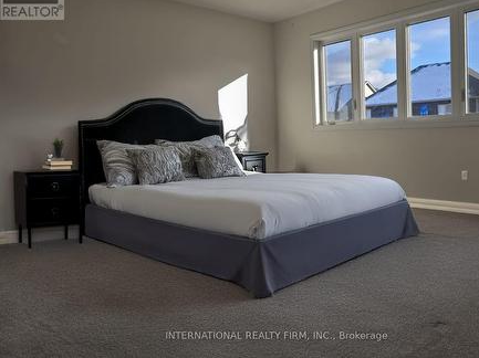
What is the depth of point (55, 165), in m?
4.05
